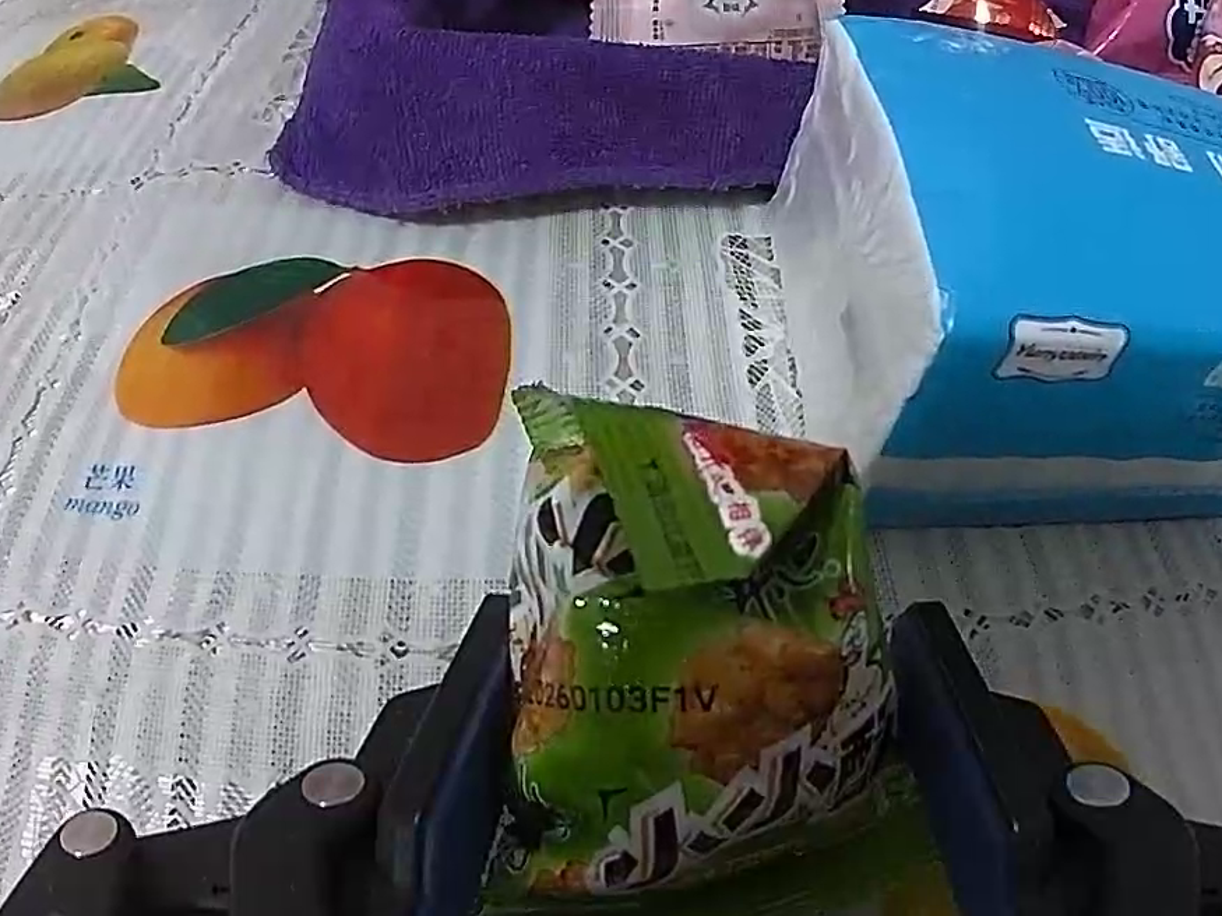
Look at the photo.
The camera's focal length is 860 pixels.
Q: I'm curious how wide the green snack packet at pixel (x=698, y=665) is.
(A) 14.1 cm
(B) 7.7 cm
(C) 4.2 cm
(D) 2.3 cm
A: C
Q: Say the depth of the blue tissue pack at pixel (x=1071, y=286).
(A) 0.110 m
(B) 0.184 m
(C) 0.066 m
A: A
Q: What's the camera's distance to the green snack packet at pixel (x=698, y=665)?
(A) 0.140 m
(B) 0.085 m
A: B
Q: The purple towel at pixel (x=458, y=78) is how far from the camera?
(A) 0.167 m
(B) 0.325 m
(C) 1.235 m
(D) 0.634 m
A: A
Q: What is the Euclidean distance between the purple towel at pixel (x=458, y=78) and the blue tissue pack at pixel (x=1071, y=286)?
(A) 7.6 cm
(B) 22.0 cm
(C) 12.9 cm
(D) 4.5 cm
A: C
